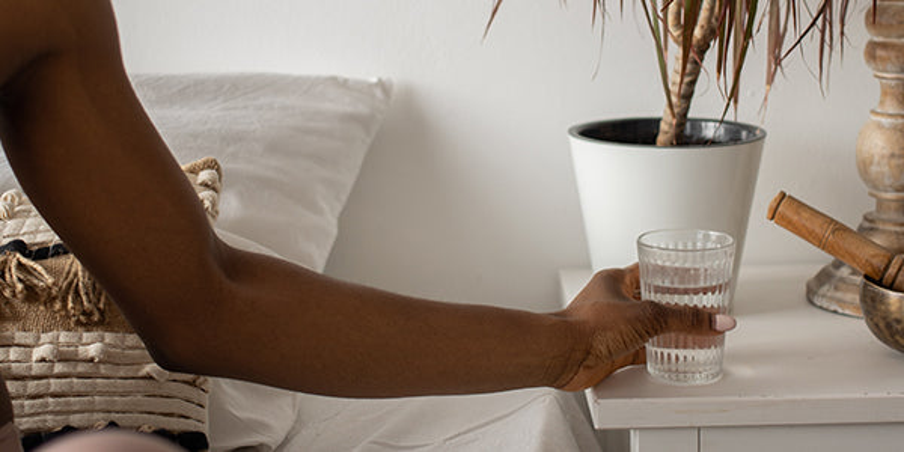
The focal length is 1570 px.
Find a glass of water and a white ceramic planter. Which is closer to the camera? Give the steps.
Glass of water: at (686, 287), depth ≈ 127.5 cm
White ceramic planter: at (662, 183), depth ≈ 143.5 cm
Depths: 127.5 < 143.5
Closer to the camera: glass of water
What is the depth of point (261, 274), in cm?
110.1
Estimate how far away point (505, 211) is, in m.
1.762
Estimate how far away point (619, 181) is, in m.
1.453
